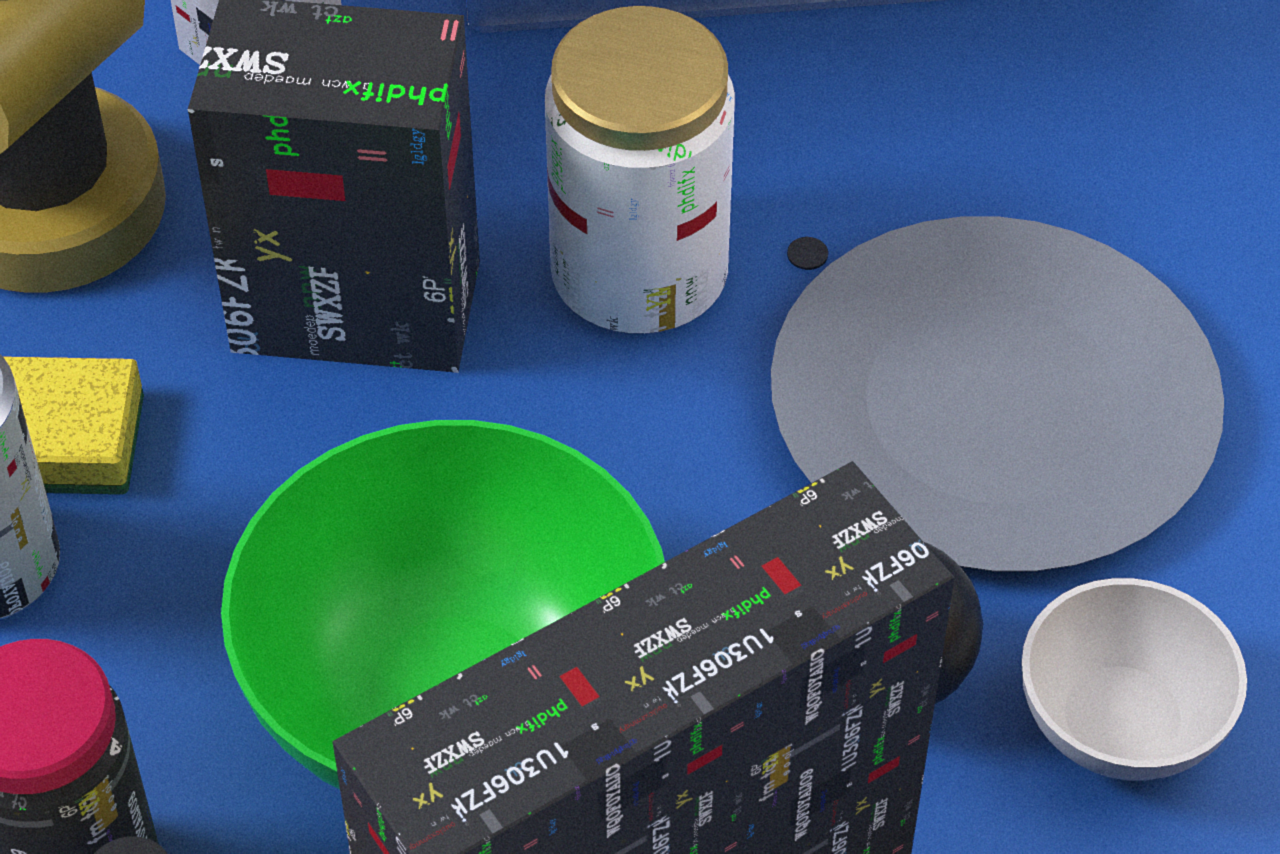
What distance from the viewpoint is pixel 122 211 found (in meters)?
1.321

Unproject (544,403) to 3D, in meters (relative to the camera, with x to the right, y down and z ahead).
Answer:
(-0.043, -0.011, 1.296)

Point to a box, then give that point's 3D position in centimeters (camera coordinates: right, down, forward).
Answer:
[339,181], at (-12.7, -10.3, 121.1)

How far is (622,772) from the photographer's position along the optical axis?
2.844 feet

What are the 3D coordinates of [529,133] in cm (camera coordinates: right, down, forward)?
(-5.4, -14.3, 139.7)

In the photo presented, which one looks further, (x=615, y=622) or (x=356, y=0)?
(x=356, y=0)

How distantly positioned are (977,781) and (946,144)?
1.168ft

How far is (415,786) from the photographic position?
85.8 centimetres

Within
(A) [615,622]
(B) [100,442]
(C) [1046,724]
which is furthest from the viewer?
(B) [100,442]

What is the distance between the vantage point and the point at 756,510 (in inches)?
49.60

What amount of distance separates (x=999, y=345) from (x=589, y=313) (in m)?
0.188

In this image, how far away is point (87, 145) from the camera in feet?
4.298

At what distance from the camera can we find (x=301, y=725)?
1164mm

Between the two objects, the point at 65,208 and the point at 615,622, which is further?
the point at 65,208

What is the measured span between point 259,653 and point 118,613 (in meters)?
0.091

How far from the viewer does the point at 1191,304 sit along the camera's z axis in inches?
52.44

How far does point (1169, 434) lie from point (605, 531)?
26.3cm

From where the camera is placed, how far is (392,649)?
1211 millimetres
